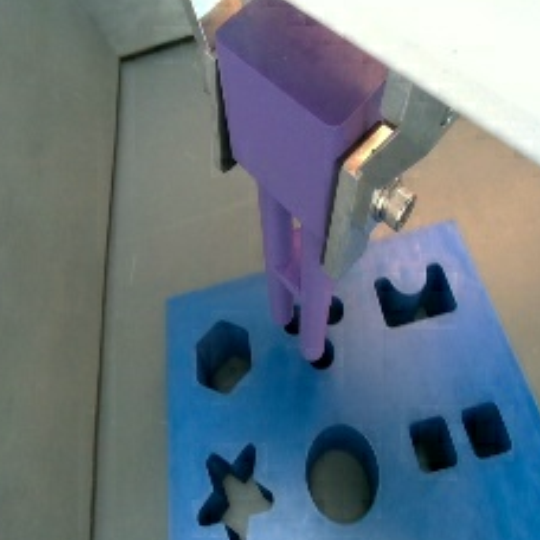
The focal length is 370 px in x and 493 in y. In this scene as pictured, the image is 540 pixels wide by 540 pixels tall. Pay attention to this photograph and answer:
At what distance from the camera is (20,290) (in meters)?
0.295

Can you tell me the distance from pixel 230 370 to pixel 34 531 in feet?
0.514

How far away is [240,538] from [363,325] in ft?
0.457

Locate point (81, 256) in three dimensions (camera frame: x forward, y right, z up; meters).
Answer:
(0.348, -0.180, 0.009)

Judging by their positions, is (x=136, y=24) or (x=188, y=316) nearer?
(x=188, y=316)

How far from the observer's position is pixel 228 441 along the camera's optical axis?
236mm

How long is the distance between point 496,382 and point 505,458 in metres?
0.035

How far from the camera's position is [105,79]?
475 millimetres

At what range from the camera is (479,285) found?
10.33 inches

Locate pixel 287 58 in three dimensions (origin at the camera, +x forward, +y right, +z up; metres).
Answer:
(0.122, 0.006, 0.052)

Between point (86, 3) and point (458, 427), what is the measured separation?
577 mm

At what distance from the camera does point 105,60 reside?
0.491 m

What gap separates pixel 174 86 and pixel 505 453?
46.0 centimetres

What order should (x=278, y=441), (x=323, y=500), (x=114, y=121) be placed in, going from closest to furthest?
(x=278, y=441)
(x=323, y=500)
(x=114, y=121)

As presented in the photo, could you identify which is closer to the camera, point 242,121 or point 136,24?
point 242,121

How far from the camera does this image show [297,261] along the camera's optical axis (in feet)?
0.644

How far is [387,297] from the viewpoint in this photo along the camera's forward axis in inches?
11.12

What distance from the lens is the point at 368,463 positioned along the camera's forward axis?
243 millimetres

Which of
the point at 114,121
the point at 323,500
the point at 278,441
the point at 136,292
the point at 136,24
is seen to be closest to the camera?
the point at 278,441

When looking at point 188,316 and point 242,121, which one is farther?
point 188,316

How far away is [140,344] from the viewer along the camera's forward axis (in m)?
0.329

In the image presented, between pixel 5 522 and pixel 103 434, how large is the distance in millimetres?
77

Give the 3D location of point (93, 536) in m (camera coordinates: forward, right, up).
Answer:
(0.266, -0.130, -0.147)
